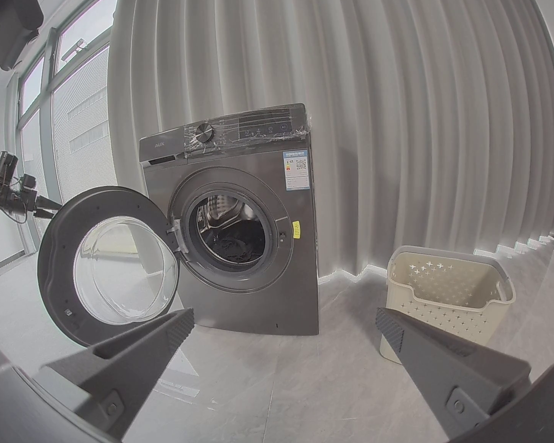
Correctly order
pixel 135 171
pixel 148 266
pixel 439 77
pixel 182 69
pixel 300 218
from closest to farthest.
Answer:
pixel 300 218 → pixel 439 77 → pixel 182 69 → pixel 135 171 → pixel 148 266

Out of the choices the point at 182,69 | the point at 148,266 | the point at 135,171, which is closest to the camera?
the point at 182,69

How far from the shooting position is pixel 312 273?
0.631 meters

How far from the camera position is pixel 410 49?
0.640 meters

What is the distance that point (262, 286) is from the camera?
27.03 inches

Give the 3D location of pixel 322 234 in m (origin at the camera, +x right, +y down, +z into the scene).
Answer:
(0.238, 0.072, 1.031)

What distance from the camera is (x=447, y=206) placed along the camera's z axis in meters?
0.877

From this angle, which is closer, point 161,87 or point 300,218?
point 300,218

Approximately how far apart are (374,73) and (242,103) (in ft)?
2.272

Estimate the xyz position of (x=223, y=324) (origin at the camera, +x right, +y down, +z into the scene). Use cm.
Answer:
(-23.5, 44.8, 79.7)

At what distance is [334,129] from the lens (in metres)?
0.888

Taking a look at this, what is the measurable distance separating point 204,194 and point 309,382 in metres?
0.714

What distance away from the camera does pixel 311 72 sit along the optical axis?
768 mm

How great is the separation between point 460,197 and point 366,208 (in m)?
0.562

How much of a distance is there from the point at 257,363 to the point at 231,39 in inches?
59.21

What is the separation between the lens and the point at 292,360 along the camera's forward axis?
2.123 feet

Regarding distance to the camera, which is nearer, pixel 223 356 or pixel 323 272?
pixel 223 356

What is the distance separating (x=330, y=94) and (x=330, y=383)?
46.73 inches

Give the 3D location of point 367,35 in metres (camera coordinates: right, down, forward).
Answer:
(0.443, -0.923, 0.682)

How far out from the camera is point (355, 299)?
2.969ft

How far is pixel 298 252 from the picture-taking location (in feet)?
2.018

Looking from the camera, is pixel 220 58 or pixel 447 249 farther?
pixel 447 249

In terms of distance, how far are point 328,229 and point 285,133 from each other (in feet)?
2.148
